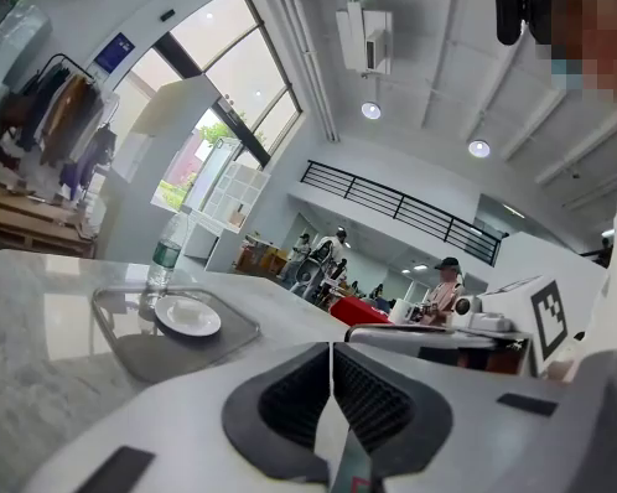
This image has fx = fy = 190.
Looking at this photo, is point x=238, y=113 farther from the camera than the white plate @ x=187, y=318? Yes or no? Yes.
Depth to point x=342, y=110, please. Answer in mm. Around 5387 millimeters.
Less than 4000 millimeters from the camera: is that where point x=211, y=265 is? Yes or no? Yes.
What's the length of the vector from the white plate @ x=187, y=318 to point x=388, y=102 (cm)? Around 640.1 centimeters.
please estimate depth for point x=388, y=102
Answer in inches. Around 169.5 inches.
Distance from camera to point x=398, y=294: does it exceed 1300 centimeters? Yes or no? No.
